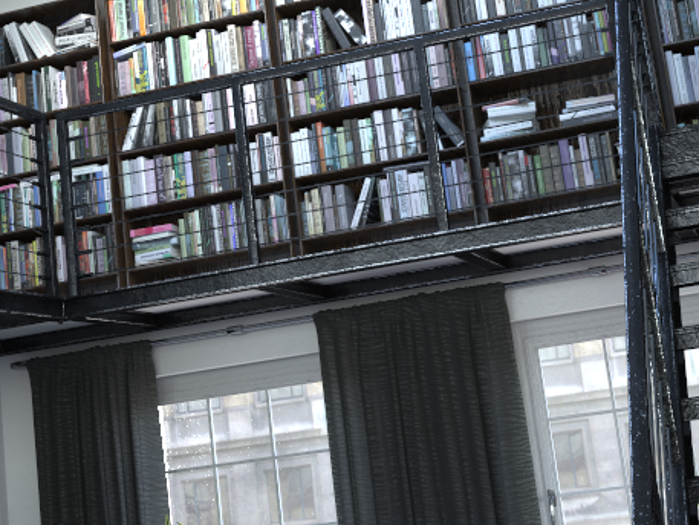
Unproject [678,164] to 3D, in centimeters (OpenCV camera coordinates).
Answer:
(97, -29, 395)

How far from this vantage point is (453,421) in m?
6.26

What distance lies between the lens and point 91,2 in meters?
7.00

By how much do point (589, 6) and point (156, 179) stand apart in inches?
94.3

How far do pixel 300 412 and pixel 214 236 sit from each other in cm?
97

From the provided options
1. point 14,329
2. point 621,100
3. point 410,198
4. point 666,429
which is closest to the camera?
point 666,429

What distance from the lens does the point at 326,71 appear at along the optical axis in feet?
21.2

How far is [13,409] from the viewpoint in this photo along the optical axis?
711 cm

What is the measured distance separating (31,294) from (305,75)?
1.83 metres

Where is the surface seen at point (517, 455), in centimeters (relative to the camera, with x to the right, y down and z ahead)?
(76, 86, 615)

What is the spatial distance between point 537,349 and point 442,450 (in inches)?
25.8

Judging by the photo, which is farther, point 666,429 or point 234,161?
point 234,161

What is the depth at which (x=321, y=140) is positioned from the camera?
6433 millimetres

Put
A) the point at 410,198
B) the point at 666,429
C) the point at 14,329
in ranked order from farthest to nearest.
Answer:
1. the point at 14,329
2. the point at 410,198
3. the point at 666,429

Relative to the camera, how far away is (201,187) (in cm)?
661

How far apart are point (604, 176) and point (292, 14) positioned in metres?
1.80

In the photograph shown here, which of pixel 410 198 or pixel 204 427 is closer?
pixel 410 198

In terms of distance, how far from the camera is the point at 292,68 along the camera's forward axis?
19.0 feet

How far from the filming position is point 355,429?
6.39 m

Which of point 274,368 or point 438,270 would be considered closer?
point 438,270

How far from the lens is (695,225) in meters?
3.84

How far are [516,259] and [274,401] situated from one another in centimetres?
144

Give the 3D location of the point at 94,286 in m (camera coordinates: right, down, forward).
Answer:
(-1.30, 0.12, 7.01)
